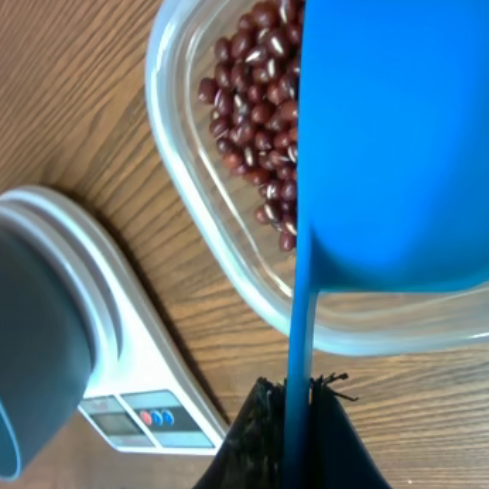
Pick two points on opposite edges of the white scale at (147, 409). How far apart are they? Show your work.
Actual span ≈ 21.6 cm
Edge pixels: (15, 190), (174, 452)
Span in the image = √((174 - 15)² + (452 - 190)²) = 306 px
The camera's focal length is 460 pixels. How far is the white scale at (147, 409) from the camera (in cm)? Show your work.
Depth = focal length · actual span / span in the image = 460 · 21.6 / 306 = 32.5 cm
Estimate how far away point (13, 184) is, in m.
0.34
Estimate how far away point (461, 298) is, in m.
0.12
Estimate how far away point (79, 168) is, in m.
0.29
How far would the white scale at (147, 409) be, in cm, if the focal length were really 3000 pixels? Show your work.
Depth = focal length · actual span / span in the image = 3000 · 21.6 / 306 = 211.8 cm
